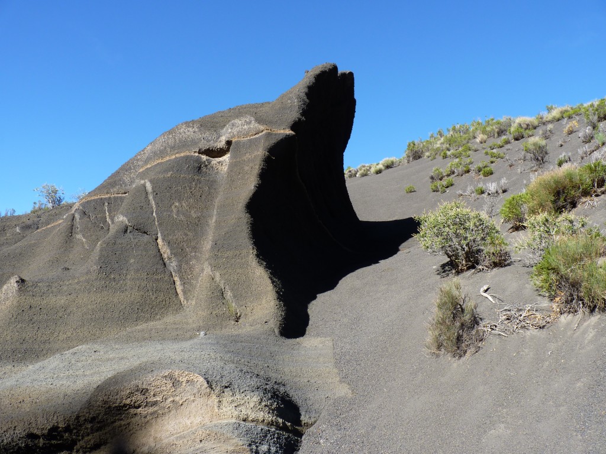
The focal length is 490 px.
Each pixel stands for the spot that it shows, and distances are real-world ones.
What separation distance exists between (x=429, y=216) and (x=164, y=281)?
18.6ft

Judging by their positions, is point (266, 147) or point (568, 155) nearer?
point (266, 147)

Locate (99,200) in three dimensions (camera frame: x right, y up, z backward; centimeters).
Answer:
(-500, 66, -1191)

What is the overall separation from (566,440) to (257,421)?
3.19m

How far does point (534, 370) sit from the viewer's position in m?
5.48

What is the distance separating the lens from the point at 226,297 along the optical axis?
933cm

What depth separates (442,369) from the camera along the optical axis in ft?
21.2

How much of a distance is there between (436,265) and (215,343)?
17.5ft

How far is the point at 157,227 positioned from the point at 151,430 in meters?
5.45

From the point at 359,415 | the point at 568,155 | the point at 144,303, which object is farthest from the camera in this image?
the point at 568,155

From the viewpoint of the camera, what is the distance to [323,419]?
617 centimetres

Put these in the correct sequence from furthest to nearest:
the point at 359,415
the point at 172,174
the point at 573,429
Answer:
1. the point at 172,174
2. the point at 359,415
3. the point at 573,429

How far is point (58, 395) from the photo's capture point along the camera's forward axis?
20.2ft

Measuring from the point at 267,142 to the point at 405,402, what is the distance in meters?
7.17

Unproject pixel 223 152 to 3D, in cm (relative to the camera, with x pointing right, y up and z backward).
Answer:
(-194, 182, -1191)

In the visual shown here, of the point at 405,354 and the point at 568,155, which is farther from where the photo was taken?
the point at 568,155

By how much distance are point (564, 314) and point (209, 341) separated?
16.7 feet

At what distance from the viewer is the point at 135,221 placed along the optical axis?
10742 mm

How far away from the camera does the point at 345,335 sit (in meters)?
8.70

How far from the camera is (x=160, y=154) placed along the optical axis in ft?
39.8

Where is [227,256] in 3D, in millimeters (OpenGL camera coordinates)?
(-1550, -602, -9969)

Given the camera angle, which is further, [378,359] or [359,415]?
[378,359]

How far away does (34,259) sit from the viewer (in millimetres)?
11805
